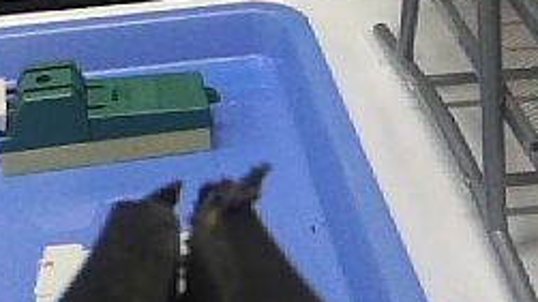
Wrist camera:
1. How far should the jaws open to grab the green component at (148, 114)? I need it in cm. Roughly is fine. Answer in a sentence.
Measured across, the green component at (148, 114) comes to 5 cm.
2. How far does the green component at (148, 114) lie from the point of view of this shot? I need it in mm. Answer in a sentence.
The z-distance from the camera to the green component at (148, 114) is 574 mm.
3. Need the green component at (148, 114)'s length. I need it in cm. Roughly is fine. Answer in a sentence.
Measured along its longest side, the green component at (148, 114) is about 12 cm.
